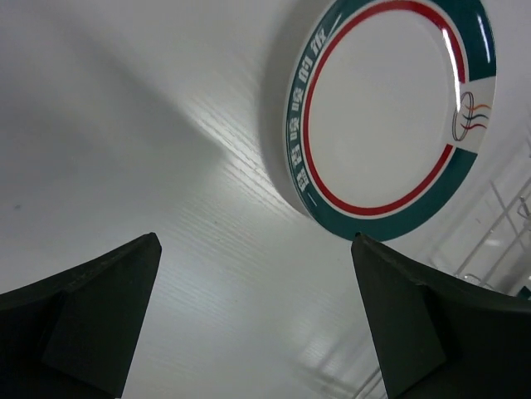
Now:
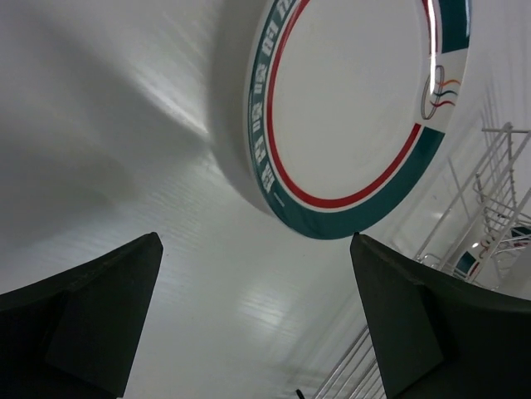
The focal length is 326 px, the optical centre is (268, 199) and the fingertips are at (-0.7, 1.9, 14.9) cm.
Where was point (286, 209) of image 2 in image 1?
[320, 210]
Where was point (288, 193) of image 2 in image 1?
[321, 196]
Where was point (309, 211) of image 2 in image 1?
[343, 216]
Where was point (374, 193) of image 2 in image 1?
[407, 205]
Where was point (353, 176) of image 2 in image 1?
[387, 188]
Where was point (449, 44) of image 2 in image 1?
[476, 73]
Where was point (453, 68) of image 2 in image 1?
[482, 94]
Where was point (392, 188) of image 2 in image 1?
[425, 201]
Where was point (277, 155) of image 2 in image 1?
[312, 161]
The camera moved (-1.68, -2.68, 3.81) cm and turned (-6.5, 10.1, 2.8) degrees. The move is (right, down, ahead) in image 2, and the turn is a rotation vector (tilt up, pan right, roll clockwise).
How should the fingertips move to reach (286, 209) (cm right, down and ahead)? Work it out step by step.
Match in image 1: (320, 210)
Lens distortion: small
With the camera's turn undone = (320, 210) rotated by (6.5, -10.1, -2.8) degrees = (262, 172)
Disparity in y = 172 − 209 = -37 px
Pixels from centre = 172 − 199 = -27 px
Depth = (focal length × move down − pixels from centre × move ahead) / disparity = (326 × (-2.68) − (-27) × 3.81) / (-37) = (-873.68 − (-102.87)) / (-37) = -770.81 / (-37) = 20.8 cm
Right of the camera = (x − centre x) × depth / focal length = (286 − 268) × 20.8 / 326 = 1.1 cm
Down from the camera = (y − centre y) × depth / focal length = (209 − 199) × 20.8 / 326 = 0.6 cm
Offset = (right, down, depth) − fingertips = (1.1, 0.6, 20.8) − (-0.7, 1.9, 14.9) = (1.8, -1.3, 5.9) cm
Between the fingers? no
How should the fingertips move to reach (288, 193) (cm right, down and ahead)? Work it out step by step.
Match in image 1: (321, 196)
Lens distortion: small
With the camera's turn undone = (321, 196) rotated by (6.5, -10.1, -2.8) degrees = (262, 158)
Disparity in y = 158 − 193 = -35 px
Pixels from centre = 158 − 199 = -41 px
Depth = (focal length × move down − pixels from centre × move ahead) / disparity = (326 × (-2.68) − (-41) × 3.81) / (-35) = (-873.68 − (-156.21)) / (-35) = -717.47 / (-35) = 20.5 cm
Right of the camera = (x − centre x) × depth / focal length = (288 − 268) × 20.5 / 326 = 1.3 cm
Down from the camera = (y − centre y) × depth / focal length = (193 − 199) × 20.5 / 326 = -0.4 cm
Offset = (right, down, depth) − fingertips = (1.3, -0.4, 20.5) − (-0.7, 1.9, 14.9) = (2.0, -2.3, 5.6) cm
Between the fingers? no
